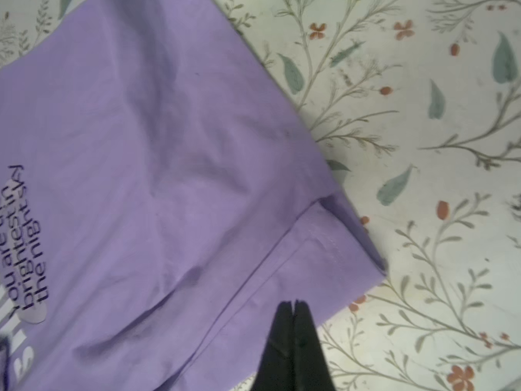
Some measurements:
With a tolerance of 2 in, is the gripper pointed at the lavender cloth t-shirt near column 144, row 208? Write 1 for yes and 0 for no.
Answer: 0
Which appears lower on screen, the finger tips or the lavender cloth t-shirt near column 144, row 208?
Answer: the finger tips
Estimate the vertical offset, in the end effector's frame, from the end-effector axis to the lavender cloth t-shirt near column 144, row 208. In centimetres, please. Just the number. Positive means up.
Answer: -4.3
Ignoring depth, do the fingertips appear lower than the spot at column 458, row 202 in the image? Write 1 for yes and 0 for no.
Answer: 1
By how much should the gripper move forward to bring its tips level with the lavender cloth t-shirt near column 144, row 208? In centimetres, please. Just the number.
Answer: 12.6
